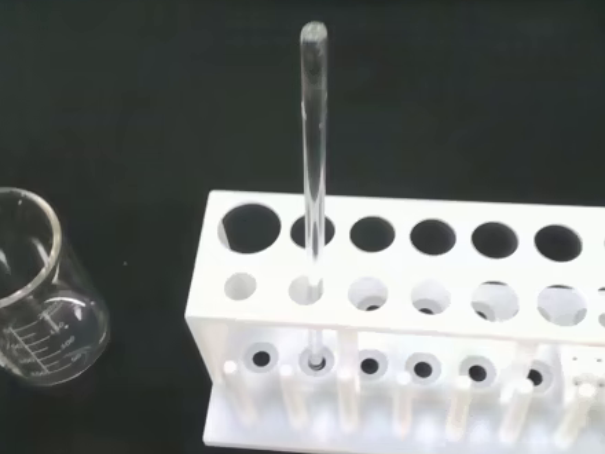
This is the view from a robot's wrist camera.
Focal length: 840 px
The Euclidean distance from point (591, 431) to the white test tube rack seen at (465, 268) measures 113 mm.
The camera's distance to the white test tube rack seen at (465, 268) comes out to 380 mm.
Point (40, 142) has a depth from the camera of 557 mm.
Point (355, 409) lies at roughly 408 mm from the camera.
